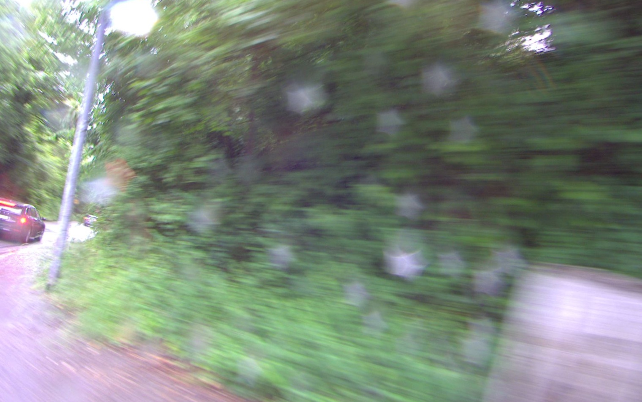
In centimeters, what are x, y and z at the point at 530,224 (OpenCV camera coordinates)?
(194, 22, 396)

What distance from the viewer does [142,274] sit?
5.79m

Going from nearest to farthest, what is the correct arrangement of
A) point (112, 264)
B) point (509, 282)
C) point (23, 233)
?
point (509, 282), point (112, 264), point (23, 233)

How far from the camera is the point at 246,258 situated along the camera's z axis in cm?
534

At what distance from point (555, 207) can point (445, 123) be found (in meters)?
1.42

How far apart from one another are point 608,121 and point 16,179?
36531 mm

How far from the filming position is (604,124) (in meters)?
2.95

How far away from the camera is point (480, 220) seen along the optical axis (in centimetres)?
372

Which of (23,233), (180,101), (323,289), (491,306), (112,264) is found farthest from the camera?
(23,233)

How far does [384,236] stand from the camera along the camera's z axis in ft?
11.9

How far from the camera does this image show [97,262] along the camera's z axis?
6493mm

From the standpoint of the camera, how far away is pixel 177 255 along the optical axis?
558 cm

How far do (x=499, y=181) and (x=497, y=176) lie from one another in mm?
97

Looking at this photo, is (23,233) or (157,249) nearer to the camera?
(157,249)

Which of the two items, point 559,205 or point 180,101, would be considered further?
point 180,101

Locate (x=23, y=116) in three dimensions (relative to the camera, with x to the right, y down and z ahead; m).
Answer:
(-17.85, -4.87, 24.45)

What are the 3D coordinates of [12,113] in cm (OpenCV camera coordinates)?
(-1773, -480, 2337)

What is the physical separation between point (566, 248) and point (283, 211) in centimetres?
265

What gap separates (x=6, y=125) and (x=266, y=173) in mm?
23939

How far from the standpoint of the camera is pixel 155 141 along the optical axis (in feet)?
20.5

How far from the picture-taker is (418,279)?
3.56 metres

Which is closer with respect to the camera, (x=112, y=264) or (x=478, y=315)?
(x=478, y=315)

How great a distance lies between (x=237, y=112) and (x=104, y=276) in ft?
10.8
